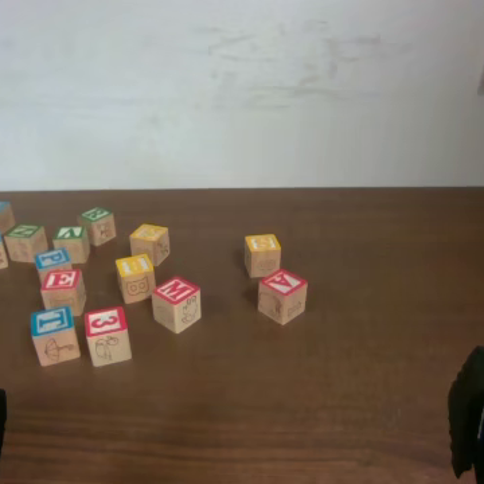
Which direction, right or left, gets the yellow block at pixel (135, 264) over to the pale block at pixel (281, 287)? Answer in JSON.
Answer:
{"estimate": "right"}
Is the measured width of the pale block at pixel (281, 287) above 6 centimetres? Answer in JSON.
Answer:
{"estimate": false}
